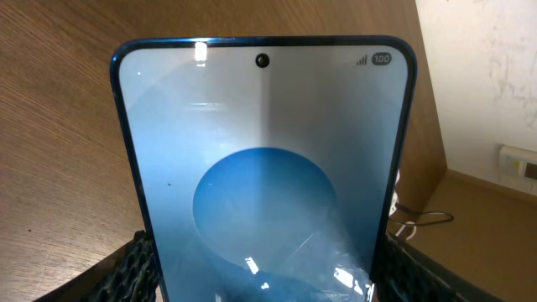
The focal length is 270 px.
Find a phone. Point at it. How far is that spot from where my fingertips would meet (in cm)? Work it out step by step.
Where the fingertips would meet: at (266, 247), depth ≈ 9.5 cm
Phone: at (263, 118), depth ≈ 7.6 cm
Ahead = object depth − fingertip depth = 7.6 − 9.5 = -1.9 cm
Right of the fingertips ≈ 0.0 cm
Down from the fingertips ≈ -4.3 cm
Straight-line distance = √(ahead² + right² + down²) = √((-1.9)² + 0.0² + (-4.3)²) = 4.7 cm
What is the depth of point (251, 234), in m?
0.088
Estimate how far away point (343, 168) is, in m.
0.080
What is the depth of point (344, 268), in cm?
9.2
